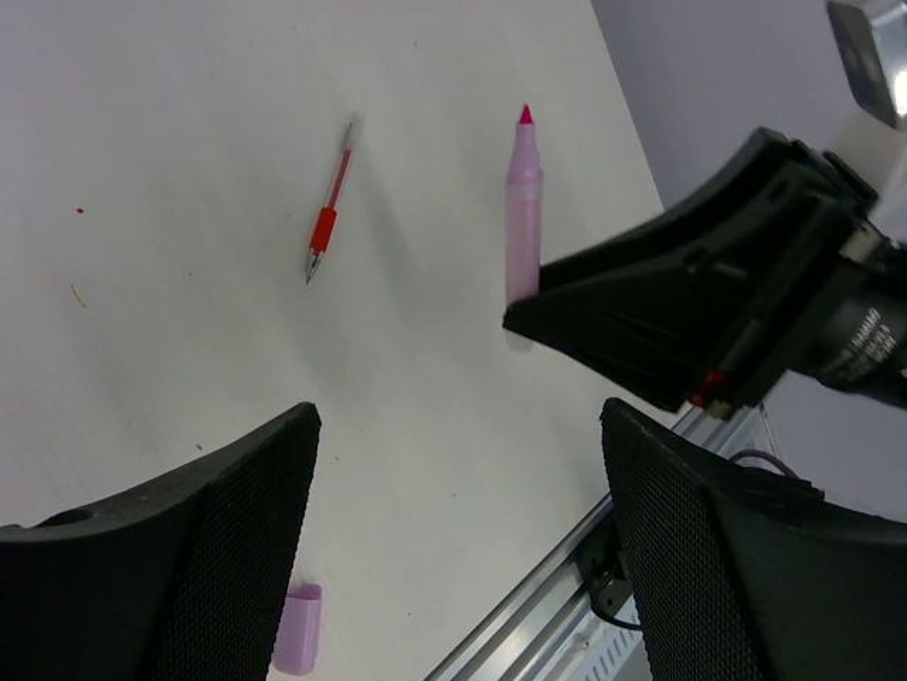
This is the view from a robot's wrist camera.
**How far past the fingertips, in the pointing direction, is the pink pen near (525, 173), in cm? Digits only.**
9.4

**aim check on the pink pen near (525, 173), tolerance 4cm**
Yep.

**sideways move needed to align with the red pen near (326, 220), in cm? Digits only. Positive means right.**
-8.6

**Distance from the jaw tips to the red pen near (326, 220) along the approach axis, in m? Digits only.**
0.212

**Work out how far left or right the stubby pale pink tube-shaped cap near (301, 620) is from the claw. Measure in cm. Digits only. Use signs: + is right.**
-8.7

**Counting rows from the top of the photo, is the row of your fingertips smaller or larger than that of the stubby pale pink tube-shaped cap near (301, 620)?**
Smaller.

